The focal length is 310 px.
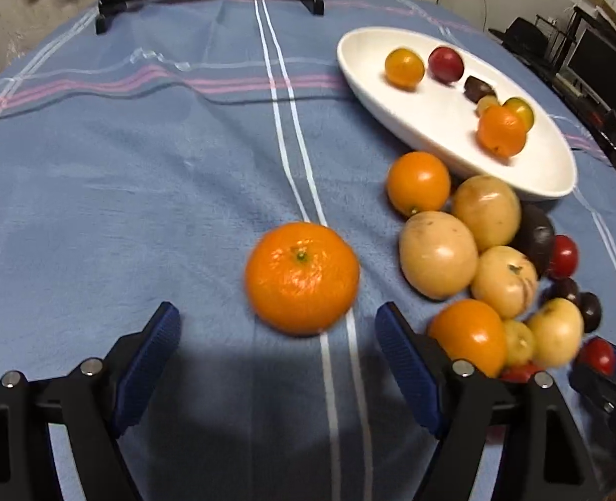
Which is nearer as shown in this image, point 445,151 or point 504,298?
point 504,298

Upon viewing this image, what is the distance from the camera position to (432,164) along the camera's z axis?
0.158 m

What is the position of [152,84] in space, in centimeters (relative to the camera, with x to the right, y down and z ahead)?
(-12.2, -13.1, 19.7)

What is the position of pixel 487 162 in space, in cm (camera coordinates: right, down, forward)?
(14.9, -6.8, 21.5)

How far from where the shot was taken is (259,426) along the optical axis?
0.107 metres

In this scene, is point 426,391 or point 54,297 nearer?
point 426,391

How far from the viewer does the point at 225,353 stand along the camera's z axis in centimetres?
12.1

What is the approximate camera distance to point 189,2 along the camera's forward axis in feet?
1.133

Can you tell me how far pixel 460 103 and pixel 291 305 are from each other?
0.277 m

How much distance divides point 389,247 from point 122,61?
11.79 inches

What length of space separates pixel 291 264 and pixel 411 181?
0.287 ft

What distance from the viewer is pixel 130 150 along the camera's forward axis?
0.540 feet

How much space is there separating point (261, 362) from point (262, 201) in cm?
8.1

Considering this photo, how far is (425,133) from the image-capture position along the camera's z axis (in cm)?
16.7

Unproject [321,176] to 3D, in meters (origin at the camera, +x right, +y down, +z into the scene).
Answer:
(0.009, -0.045, 0.185)

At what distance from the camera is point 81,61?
22.5 cm

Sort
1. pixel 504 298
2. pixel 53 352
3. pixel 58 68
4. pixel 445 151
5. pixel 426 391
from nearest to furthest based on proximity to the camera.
pixel 426 391
pixel 53 352
pixel 504 298
pixel 445 151
pixel 58 68

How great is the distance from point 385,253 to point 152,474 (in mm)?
151

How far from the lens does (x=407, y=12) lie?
16.58 inches

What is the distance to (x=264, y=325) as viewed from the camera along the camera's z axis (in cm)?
13.0

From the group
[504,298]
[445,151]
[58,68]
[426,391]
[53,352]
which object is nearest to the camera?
[426,391]

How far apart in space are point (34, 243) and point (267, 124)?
174mm

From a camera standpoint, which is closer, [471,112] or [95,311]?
[95,311]
